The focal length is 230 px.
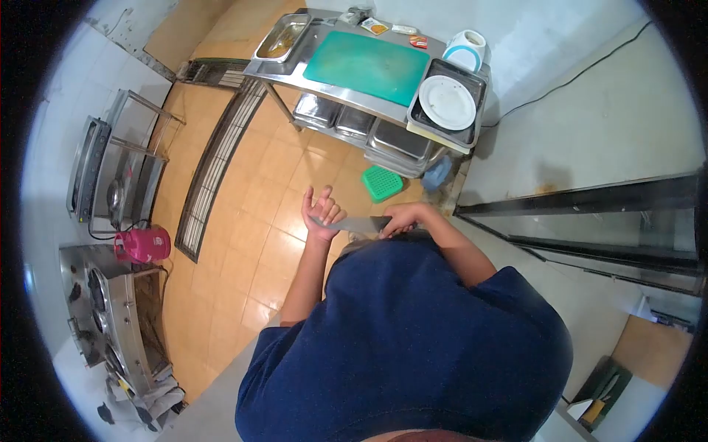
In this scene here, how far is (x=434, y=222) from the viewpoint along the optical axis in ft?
1.661

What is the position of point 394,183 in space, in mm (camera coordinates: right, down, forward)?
(168, -227, 1382)

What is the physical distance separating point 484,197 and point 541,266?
951mm

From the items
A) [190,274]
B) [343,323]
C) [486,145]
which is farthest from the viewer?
[190,274]

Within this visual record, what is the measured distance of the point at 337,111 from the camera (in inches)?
49.06

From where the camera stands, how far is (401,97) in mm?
712

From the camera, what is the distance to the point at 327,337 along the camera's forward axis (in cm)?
25.3

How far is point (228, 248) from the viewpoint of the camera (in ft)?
4.798

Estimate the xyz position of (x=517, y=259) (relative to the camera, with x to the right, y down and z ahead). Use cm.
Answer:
(116.1, 30.1, 145.6)

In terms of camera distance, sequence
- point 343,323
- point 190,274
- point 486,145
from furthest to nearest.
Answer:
1. point 190,274
2. point 486,145
3. point 343,323

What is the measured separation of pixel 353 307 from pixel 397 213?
32.4 cm

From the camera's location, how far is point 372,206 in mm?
1468

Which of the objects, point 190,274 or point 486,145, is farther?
point 190,274

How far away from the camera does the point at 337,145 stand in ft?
4.807

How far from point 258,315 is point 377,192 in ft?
4.343

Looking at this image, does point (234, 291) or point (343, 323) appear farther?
point (234, 291)

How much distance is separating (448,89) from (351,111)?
0.691m

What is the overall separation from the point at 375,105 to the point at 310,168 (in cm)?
147.8

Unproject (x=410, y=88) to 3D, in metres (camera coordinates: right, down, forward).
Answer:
(0.156, -0.473, 0.704)

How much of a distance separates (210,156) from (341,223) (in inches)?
61.69

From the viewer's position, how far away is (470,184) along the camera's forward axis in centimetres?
123.0

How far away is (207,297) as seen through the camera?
1.475m

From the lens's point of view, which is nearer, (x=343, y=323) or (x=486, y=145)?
(x=343, y=323)
